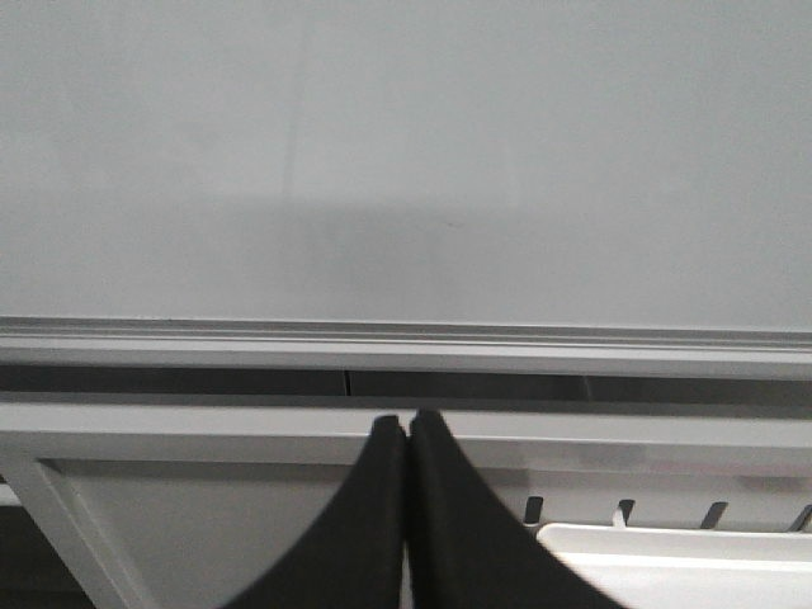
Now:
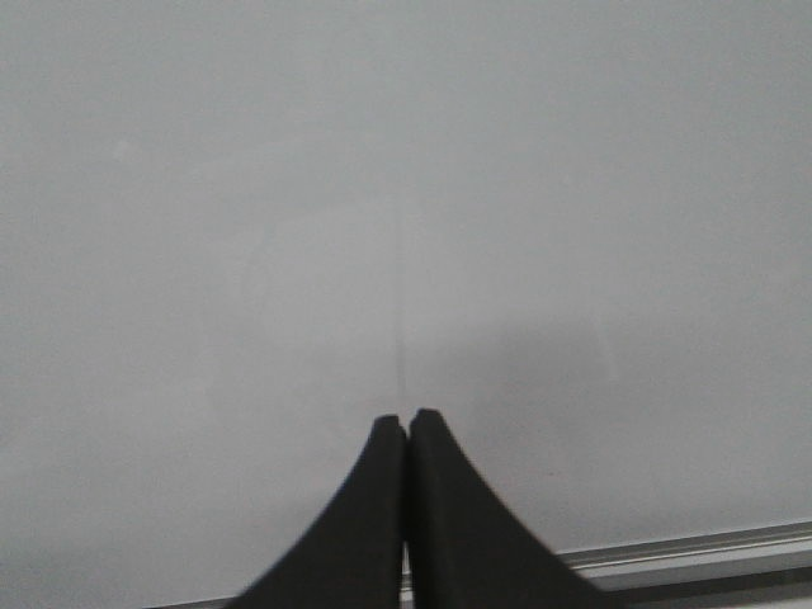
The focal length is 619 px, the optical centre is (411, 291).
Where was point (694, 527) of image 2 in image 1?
[563, 320]
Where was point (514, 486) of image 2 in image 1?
[384, 239]
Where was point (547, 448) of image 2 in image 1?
[432, 200]
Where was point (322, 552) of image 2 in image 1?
on the gripper
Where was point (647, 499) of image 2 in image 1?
[524, 281]
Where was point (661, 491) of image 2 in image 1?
[541, 275]
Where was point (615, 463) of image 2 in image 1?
[503, 234]
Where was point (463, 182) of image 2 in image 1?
out of view
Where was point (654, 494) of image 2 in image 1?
[533, 277]
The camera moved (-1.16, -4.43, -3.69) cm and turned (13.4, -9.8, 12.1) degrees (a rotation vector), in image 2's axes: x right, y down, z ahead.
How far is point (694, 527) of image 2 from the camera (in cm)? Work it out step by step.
Same point in image 1: (563, 320)
Lens distortion: small
Without the rotation = (563, 320) rotated by (-13.4, 9.8, -12.1) degrees = (708, 427)
Disparity in y = 427 - 527 = -100 px
Pixels from centre = 427 - 291 = 136 px
Depth = (focal length * move down - pixels from centre * move ahead) / disparity = (619 * (-4.43) - 136 * (-3.69)) / (-100) = (-2742.17 - (-501.84)) / (-100) = -2240.33 / (-100) = 22.4 cm
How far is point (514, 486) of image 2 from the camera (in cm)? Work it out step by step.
Same point in image 1: (384, 239)
Lens distortion: small
Without the rotation = (384, 239) rotated by (-13.4, 9.8, -12.1) degrees = (495, 380)
Disparity in y = 380 - 486 = -106 px
Pixels from centre = 380 - 291 = 89 px
Depth = (focal length * move down - pixels from centre * move ahead) / disparity = (619 * (-4.43) - 89 * (-3.69)) / (-106) = (-2742.17 - (-328.41)) / (-106) = -2413.76 / (-106) = 22.8 cm
